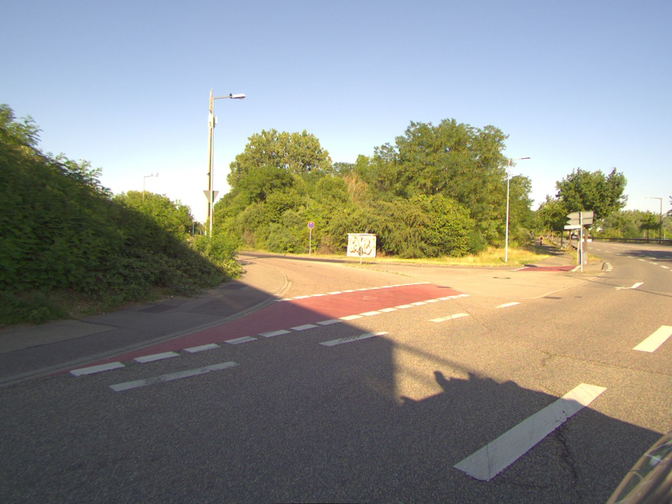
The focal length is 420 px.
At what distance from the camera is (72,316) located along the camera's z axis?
7380 mm

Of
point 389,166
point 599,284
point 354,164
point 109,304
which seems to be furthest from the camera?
point 354,164

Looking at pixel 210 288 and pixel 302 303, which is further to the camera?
pixel 210 288

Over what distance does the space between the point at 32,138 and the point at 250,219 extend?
33.4m

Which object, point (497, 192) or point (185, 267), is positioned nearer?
point (185, 267)

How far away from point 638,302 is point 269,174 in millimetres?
42956

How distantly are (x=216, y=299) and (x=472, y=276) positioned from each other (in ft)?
41.3

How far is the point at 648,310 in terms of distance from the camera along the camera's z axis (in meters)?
10.3

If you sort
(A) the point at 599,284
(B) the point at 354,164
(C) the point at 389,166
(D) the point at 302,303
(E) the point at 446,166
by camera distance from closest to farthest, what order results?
(D) the point at 302,303
(A) the point at 599,284
(E) the point at 446,166
(C) the point at 389,166
(B) the point at 354,164

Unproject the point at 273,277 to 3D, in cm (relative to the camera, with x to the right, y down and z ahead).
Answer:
(-233, 92, 1540)

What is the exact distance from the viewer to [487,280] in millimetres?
17115

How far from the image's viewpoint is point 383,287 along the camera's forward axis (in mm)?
13958

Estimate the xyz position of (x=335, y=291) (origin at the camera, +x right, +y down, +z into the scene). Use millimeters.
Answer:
(-7, 1140, 12542)

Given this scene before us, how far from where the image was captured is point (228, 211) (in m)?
62.6

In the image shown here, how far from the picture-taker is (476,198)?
4135cm

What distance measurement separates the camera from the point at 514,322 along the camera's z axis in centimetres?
836

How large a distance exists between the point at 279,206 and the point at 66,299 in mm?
38189

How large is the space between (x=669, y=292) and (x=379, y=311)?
36.5ft

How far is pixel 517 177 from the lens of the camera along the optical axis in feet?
149

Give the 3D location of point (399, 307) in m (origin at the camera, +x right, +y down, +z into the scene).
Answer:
(1.49, 1.26, 9.92)

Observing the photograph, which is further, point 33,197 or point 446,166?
point 446,166

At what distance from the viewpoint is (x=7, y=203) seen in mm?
8088

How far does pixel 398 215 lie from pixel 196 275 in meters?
27.2
